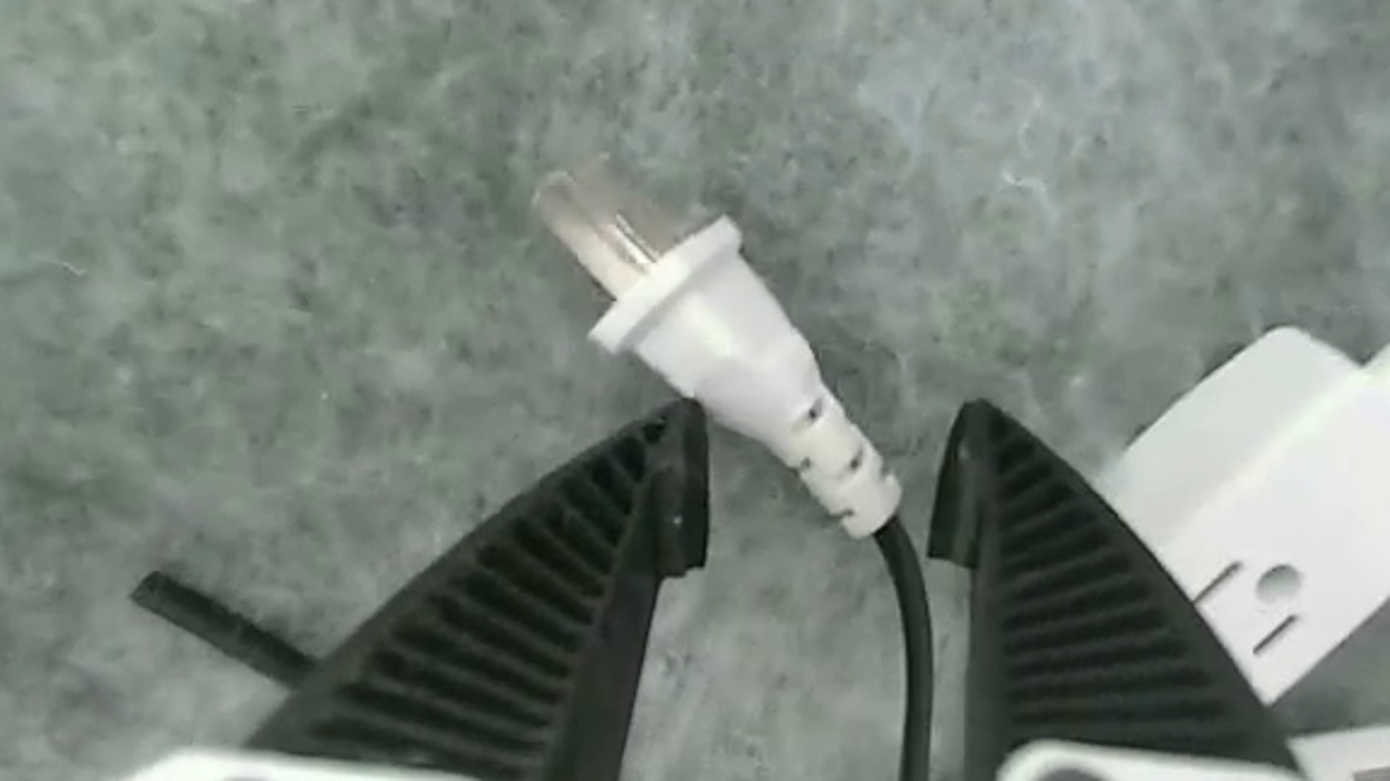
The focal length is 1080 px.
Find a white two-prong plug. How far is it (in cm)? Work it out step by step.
Pixel: (695, 321)
Opposite edges: (538, 188), (859, 427)
Apparent size = √((859 − 538)² + (427 − 188)²) = 400 px
Real size ≈ 4.9 cm
Distance from the camera = focal length × real size ÷ apparent size = 1080 × 4.9 ÷ 400 = 13.2 cm
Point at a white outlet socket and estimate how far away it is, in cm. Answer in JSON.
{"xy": [1290, 492], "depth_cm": 13.6}
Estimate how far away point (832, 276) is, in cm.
14.3
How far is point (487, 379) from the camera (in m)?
0.141
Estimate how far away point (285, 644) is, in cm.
14.5
